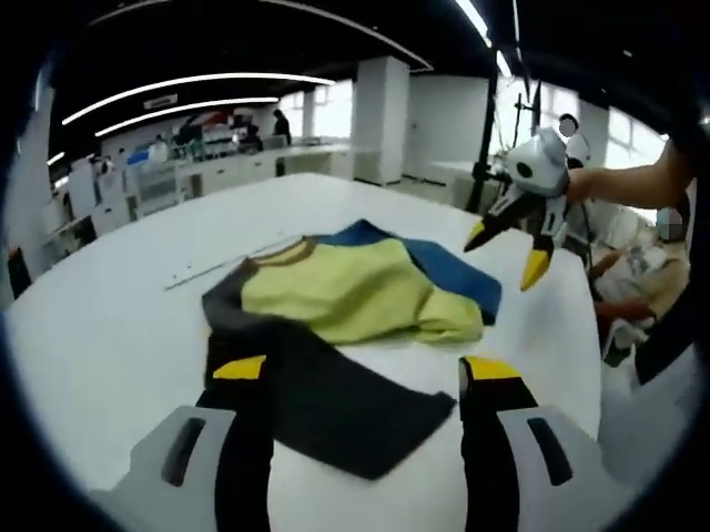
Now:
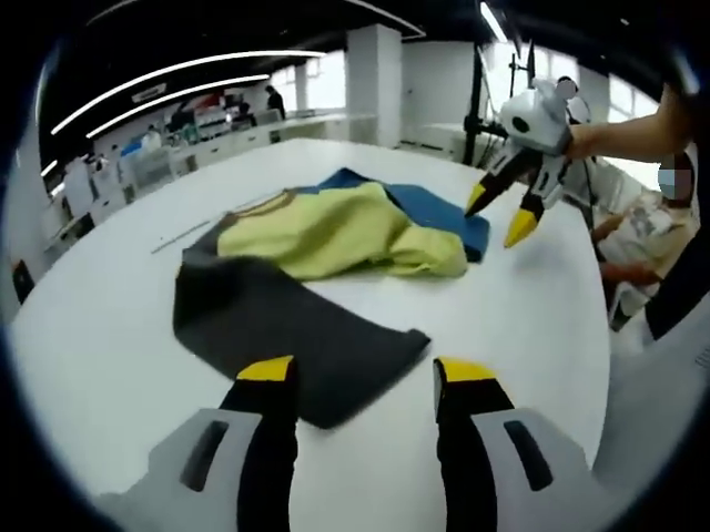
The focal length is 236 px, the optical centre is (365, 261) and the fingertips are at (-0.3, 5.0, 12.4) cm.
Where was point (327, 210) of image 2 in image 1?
[355, 271]
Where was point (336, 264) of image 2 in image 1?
[368, 330]
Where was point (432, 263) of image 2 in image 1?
[454, 330]
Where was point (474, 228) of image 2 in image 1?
[488, 292]
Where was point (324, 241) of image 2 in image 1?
[355, 305]
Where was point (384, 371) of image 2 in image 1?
[418, 431]
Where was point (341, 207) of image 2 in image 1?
[368, 270]
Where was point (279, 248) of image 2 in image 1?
[309, 311]
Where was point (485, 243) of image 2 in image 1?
[498, 305]
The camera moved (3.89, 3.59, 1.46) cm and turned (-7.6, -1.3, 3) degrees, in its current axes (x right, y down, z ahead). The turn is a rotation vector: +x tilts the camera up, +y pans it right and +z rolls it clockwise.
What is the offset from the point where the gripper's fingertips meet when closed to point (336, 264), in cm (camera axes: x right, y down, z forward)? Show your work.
Match in image 1: (368, 330)
Lens distortion: small
Corrected for the turn = (368, 330) rotated by (7.6, 1.3, -3) degrees = (376, 297)
Shift in x = 376 - 336 = 40 px
Pixels from centre = 376 - 365 = 11 px
Depth = (focal length * move right - pixels from centre * move ahead) / shift = (236 * 3.89 - 11 * 1.46) / 40 = (918.04 - 16.06) / 40 = 901.98 / 40 = 22.5 cm
Right of the camera = (x - centre x) * depth / focal length = (336 - 365) * 22.5 / 236 = -2.8 cm
Down from the camera = (y - centre y) * depth / focal length = (264 - 261) * 22.5 / 236 = 0.3 cm
From the fingertips = (right, down, depth) - fingertips = (-2.8, 0.3, 22.5) - (-0.3, 5.0, 12.4) = (-2.5, -4.7, 10.1) cm
Between the fingers? no
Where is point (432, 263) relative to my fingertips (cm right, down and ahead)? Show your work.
Match in image 1: (454, 330)
Lens distortion: too large to triangulate
Depth ≈ 22.0 cm
Right of the camera ≈ 6.4 cm
Down from the camera ≈ 0.2 cm
From the fingertips = (right, down, depth) - fingertips = (6.4, 0.2, 22.0) - (-0.3, 5.0, 12.4) = (6.7, -4.8, 9.6) cm
Between the fingers? no
